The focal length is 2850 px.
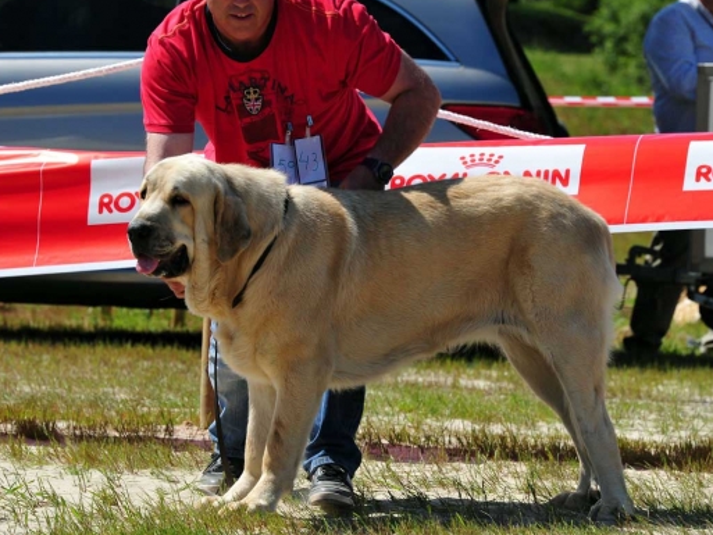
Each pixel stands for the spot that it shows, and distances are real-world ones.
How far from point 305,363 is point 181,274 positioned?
56 centimetres

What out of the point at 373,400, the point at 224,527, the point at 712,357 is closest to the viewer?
the point at 224,527

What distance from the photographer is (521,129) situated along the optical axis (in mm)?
17174

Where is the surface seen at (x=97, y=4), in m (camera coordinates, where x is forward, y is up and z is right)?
(17.17, 1.58, -1.56)

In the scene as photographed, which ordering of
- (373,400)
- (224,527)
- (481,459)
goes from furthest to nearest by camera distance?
1. (373,400)
2. (481,459)
3. (224,527)

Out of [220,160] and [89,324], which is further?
[89,324]

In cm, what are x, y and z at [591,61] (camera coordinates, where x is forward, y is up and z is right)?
(6545, 472, 539)

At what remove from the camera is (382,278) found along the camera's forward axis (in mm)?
10156

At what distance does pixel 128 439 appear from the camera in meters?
12.6

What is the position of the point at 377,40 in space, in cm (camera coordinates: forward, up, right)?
(1064, 84, 8)

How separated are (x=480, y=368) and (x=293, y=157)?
767 cm

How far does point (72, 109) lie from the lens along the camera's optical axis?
16593 millimetres

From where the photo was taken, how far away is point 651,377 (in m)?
17.7

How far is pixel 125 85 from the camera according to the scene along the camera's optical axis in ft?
54.3

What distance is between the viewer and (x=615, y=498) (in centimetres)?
1020

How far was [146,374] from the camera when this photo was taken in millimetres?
16685

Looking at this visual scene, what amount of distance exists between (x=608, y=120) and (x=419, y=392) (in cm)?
3399

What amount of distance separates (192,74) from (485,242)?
1.26 meters

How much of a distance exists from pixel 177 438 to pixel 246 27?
125 inches

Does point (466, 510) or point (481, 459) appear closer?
point (466, 510)

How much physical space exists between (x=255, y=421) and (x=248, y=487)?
289 mm

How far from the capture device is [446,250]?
1022 centimetres
